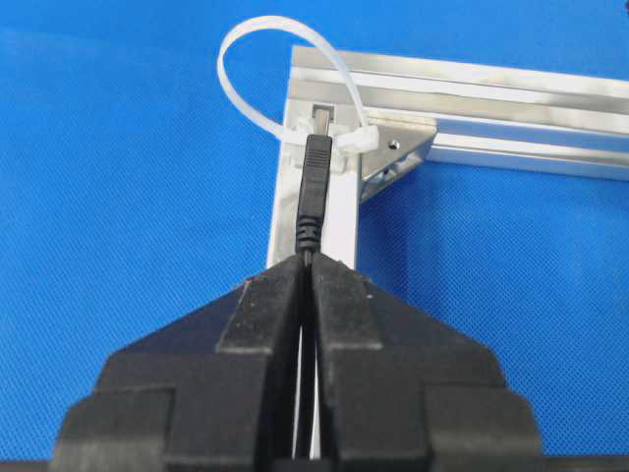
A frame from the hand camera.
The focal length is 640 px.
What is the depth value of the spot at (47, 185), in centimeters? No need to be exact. It's roughly 23 cm from the lens.
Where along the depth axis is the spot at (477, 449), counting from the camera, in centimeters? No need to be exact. Estimated at 8 cm.
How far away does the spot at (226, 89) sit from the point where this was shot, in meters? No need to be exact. Around 0.20 m.
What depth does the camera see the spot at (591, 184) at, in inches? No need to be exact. Depth: 9 in.
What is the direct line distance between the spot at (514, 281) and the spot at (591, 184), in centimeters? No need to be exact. Estimated: 5 cm.
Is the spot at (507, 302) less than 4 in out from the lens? Nope.
